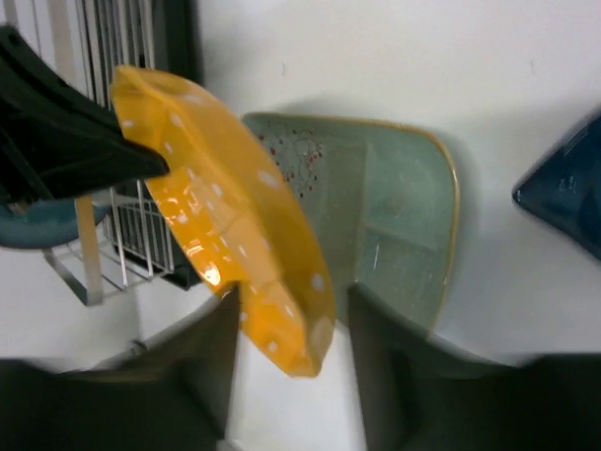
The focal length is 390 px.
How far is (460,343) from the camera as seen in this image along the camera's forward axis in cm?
22.9

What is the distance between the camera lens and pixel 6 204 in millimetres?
246

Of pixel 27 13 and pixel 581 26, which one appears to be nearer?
pixel 581 26

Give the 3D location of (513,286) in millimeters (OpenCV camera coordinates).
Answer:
(112, 32, 201)

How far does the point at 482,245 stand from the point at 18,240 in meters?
0.552

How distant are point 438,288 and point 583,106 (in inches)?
4.37

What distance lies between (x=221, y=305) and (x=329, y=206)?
0.183m

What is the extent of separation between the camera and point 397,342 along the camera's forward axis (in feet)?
0.284

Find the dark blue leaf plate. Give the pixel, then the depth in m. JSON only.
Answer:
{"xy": [571, 189], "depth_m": 0.155}

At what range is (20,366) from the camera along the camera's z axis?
0.114 ft

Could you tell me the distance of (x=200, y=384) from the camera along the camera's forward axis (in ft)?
0.269

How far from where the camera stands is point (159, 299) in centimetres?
63.3

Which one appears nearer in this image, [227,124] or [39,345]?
[227,124]

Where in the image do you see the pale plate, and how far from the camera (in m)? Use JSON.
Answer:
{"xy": [394, 219], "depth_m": 0.244}

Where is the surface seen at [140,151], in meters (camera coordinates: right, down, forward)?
(-0.106, -0.049, 0.259)

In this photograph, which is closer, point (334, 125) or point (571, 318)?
point (571, 318)

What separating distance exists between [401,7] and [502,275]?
0.166 m

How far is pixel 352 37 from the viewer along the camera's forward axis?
262mm

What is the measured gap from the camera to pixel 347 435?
320 mm
